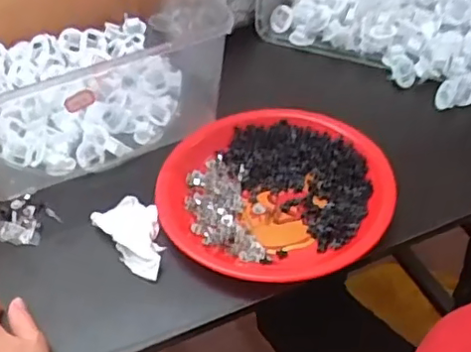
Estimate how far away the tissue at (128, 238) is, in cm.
61.2
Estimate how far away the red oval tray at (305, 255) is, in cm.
62.0
